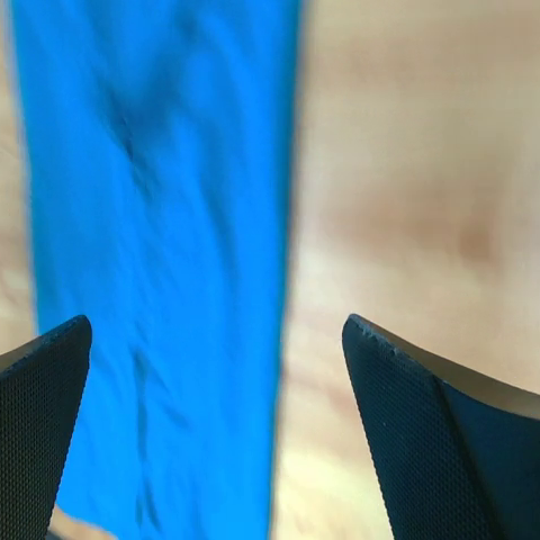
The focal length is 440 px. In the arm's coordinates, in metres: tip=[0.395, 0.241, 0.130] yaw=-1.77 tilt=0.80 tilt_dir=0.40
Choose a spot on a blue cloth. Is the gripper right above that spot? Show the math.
Blue cloth: pixel (156, 104)
Going straight down, the gripper lands at: (314, 269)
Offset right in the picture ~ -0.094 m
Offset up in the picture ~ 0.089 m
Picture right, in the arm's axes = (cos(yaw), sin(yaw)) = (cos(-1.77), sin(-1.77)) = (-0.198, -0.980)
Picture up, in the arm's axes = (-sin(yaw), cos(yaw)) = (0.980, -0.198)
Move = offset right * picture right + offset up * picture up = -0.094 * (-0.198, -0.980) + 0.089 * (0.980, -0.198) = (0.106, 0.074) m
Goal = tip + move = (0.395, 0.241) + (0.106, 0.074) = (0.501, 0.315) m
Distance to move = sqrt(0.106**2 + 0.074**2) = 0.129 m
Lined up (within 0.02 m)? 0.129 >= 0.02, so no
